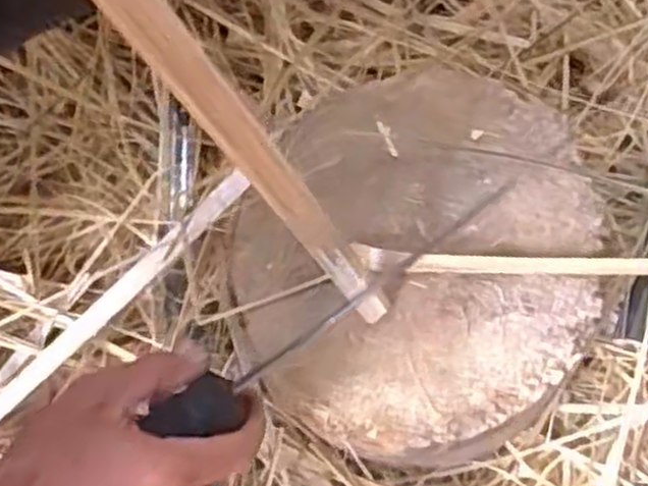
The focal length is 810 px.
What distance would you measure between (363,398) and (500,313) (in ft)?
0.328

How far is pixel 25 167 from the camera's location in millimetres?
725

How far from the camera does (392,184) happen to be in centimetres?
53.0

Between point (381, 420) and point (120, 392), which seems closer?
point (120, 392)

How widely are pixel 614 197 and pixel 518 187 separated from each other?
0.230 meters

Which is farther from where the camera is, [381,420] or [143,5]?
[381,420]

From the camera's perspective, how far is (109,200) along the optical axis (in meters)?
0.715

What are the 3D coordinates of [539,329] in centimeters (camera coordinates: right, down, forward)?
(13.0, 5.2, 47.8)

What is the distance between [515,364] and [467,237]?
8.5 cm

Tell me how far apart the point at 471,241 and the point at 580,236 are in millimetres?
68

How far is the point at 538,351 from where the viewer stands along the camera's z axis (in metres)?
0.478

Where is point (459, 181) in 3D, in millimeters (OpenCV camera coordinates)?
(87, -40, 520)

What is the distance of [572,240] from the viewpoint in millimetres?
493

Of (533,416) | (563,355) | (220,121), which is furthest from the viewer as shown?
(533,416)

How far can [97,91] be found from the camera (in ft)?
2.435

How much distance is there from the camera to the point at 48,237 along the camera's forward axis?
70.9cm

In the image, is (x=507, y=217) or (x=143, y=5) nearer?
(x=143, y=5)

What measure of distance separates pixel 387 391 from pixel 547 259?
0.127 meters

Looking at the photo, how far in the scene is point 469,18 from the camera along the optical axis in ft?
2.480

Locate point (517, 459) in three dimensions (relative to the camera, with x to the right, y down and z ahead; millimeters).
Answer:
(150, 168, 616)

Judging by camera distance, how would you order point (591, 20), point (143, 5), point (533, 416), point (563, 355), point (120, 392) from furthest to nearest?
point (591, 20)
point (533, 416)
point (563, 355)
point (120, 392)
point (143, 5)

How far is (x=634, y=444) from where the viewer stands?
619 millimetres

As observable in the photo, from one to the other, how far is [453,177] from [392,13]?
0.306 metres
